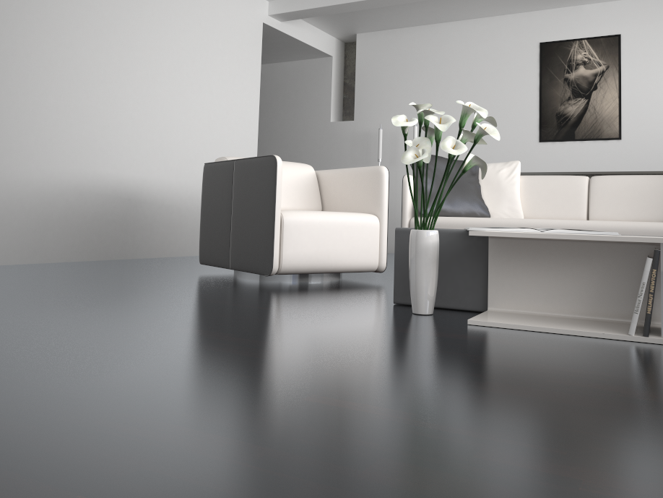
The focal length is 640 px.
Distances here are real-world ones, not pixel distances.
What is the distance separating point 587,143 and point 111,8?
14.3 ft

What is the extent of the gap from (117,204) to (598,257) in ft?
11.5

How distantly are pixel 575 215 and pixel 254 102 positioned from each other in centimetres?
320

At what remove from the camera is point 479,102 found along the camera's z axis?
21.1 feet

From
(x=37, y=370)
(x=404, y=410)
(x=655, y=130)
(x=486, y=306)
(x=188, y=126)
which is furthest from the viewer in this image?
(x=655, y=130)

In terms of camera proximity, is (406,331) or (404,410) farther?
(406,331)

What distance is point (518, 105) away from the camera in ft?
20.5

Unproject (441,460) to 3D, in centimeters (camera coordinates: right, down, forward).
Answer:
(16, 30, 95)

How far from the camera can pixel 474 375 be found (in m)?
1.47

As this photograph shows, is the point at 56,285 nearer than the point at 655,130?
Yes

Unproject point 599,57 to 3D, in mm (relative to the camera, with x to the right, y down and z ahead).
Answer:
(2553, -1814, 5842)

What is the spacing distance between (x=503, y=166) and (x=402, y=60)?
110 inches

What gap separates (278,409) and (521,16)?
6.01 meters

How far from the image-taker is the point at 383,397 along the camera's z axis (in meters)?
1.27

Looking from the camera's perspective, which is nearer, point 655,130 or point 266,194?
point 266,194

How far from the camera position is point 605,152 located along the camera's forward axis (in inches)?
231

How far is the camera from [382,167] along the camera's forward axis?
3.61 meters

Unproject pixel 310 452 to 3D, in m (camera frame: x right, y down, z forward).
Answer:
(-0.03, 0.29, 0.97)

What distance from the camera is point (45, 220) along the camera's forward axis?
419 cm

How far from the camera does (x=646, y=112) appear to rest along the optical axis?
5.67 metres

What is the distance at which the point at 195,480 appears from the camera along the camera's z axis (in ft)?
2.83

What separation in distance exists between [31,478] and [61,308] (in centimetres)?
155

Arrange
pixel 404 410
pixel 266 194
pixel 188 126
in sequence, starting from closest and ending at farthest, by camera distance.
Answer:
pixel 404 410 < pixel 266 194 < pixel 188 126
